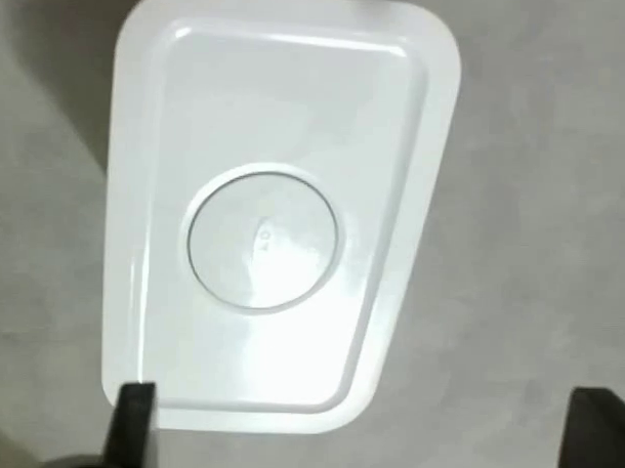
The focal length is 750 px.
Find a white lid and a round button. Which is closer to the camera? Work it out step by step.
White lid: at (287, 85), depth: about 22.6 cm
Round button: at (263, 234), depth: about 25.1 cm
Compare the depths: 22.6 < 25.1
Closer to the camera: white lid
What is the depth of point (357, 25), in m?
0.218
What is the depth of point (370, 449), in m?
0.529
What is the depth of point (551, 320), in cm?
48.1
